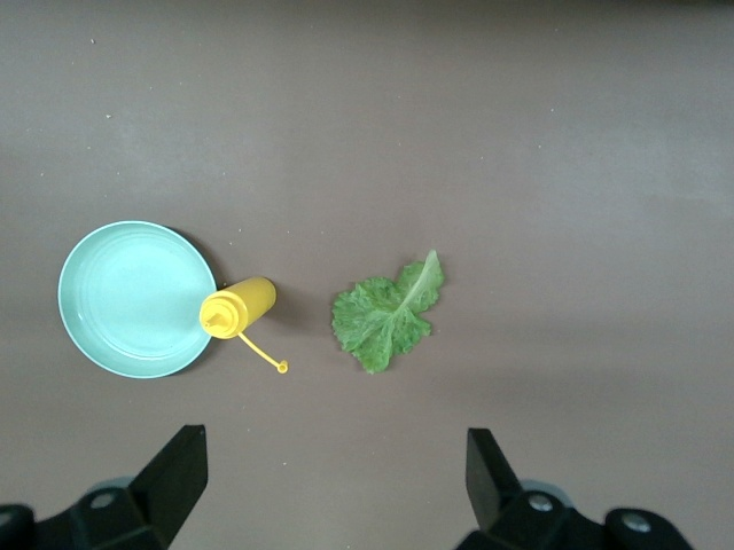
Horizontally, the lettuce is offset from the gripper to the right.
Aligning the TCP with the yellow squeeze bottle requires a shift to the left.
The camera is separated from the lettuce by 22.0 inches.
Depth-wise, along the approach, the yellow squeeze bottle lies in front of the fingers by 10.3 inches.
